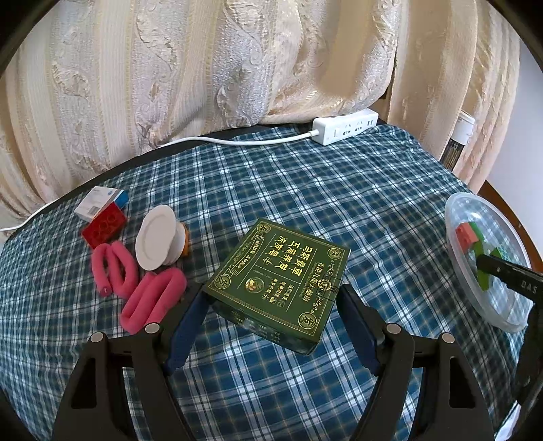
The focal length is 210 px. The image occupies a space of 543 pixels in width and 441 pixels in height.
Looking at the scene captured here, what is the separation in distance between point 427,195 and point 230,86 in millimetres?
346

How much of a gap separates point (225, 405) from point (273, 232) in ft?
0.45

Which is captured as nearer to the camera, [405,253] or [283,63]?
[405,253]

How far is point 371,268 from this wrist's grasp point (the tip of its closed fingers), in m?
0.11

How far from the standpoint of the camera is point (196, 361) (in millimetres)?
136

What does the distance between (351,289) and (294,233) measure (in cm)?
4.8

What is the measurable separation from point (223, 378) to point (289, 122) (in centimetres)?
39.7

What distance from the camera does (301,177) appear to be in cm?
27.7

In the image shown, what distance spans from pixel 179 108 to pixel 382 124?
41.1cm

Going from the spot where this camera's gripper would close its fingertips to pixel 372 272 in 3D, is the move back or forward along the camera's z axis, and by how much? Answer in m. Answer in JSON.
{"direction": "forward", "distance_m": 0.054}

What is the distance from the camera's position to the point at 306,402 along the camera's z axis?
117 mm

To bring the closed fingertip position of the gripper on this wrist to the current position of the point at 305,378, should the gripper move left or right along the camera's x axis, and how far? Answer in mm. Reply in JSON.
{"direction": "right", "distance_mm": 25}

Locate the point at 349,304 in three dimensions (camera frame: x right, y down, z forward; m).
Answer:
(0.038, 0.037, 0.095)

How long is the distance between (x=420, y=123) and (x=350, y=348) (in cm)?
57.4

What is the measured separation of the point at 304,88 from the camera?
336mm

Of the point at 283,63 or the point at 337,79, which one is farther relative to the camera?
the point at 337,79

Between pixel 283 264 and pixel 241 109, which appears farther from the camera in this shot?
pixel 241 109

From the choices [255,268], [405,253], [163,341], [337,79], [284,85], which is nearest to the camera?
[163,341]

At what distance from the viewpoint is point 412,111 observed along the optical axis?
402mm

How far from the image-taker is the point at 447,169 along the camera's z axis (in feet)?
1.01

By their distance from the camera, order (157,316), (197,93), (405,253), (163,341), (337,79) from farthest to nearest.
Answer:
(337,79), (197,93), (405,253), (157,316), (163,341)

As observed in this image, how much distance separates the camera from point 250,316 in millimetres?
93

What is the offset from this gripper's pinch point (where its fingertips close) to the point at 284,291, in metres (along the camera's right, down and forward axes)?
(0.006, -0.004, -0.029)

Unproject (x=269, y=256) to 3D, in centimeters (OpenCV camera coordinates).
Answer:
(-0.2, 1.5, 11.6)

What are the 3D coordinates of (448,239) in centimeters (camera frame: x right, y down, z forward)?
(20.2, 1.1, 17.6)

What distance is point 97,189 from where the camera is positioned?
0.25 m

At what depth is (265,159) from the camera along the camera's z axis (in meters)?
0.30
